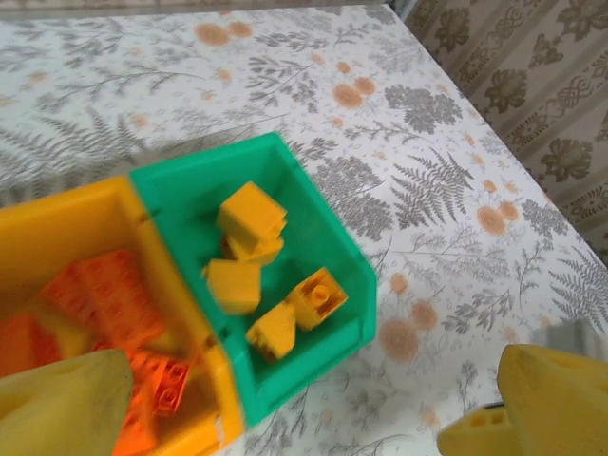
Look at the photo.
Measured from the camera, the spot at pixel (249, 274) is 28.2 cm away.
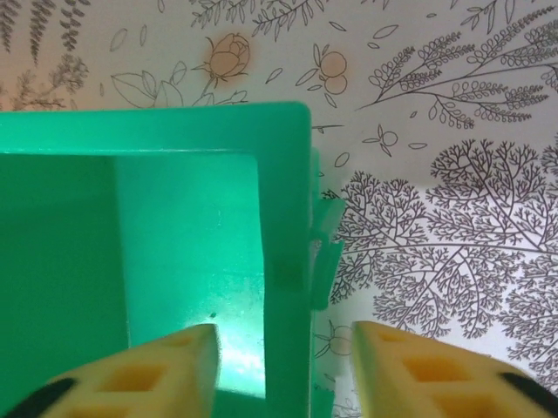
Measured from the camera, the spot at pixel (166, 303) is 17.0 cm away.
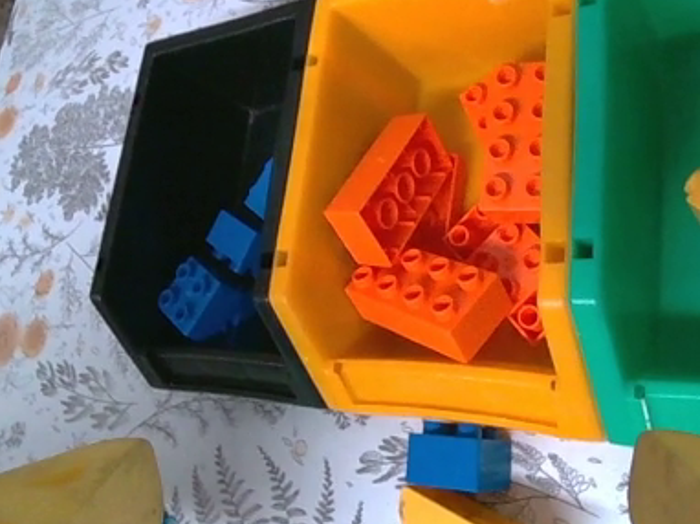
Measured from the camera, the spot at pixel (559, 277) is 22.0 cm away.
